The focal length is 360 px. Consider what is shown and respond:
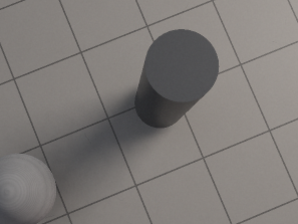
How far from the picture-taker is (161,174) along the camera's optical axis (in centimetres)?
21.0

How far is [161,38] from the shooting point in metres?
0.153

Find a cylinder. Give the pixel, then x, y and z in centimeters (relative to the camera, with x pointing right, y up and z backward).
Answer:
[174, 76], at (1.0, 1.4, -15.1)

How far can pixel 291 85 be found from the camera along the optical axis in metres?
0.229

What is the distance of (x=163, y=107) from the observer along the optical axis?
0.532ft

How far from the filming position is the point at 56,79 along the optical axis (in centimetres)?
21.5

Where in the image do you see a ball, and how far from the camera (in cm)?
(17,191), 16.2 cm

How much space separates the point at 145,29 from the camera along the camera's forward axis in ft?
0.744

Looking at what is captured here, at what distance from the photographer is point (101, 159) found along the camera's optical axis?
0.208m

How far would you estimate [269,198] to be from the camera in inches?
8.42

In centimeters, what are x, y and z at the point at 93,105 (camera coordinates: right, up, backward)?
(-3.3, 0.3, -21.4)
